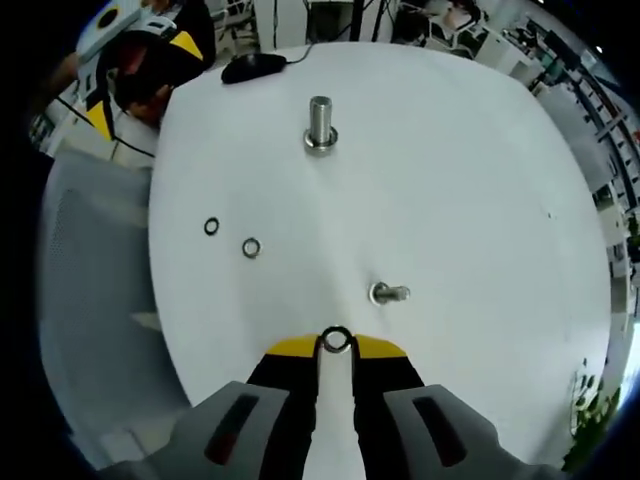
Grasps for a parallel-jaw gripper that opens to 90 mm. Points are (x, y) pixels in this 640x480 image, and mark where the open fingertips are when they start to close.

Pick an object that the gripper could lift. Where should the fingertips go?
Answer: [[299, 126], [342, 124]]

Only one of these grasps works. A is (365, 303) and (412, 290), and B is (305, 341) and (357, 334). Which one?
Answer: A

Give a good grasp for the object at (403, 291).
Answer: [[364, 298], [412, 291]]

